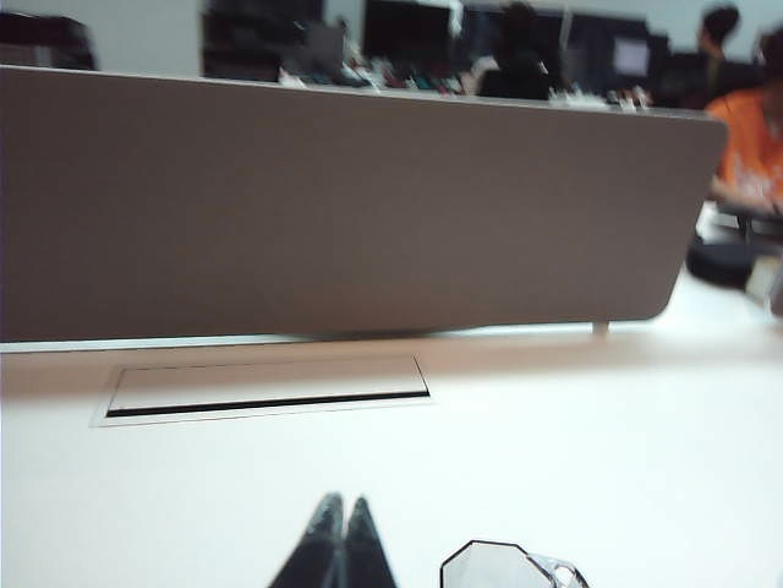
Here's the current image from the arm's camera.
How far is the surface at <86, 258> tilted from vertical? 3°.
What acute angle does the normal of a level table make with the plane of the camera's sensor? 27°.
